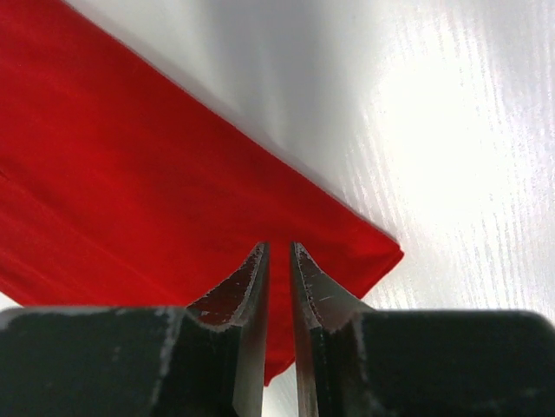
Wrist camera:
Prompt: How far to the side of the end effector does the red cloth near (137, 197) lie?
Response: left by 0.084 m

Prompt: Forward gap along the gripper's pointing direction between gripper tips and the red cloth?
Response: 0.054 m

